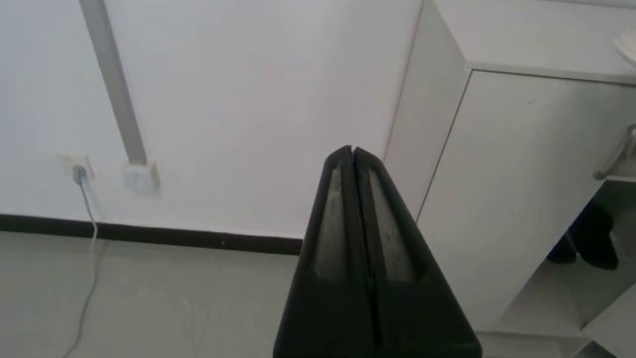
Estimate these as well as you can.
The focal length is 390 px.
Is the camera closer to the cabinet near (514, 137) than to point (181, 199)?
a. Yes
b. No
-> a.
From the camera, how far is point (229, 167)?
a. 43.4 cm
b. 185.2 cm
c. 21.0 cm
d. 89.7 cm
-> d.
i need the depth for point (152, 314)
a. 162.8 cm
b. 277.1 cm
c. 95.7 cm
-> c.
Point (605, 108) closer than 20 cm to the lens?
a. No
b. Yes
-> a.
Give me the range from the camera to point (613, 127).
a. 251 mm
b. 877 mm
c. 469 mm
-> c.
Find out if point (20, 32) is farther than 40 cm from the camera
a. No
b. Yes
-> b.
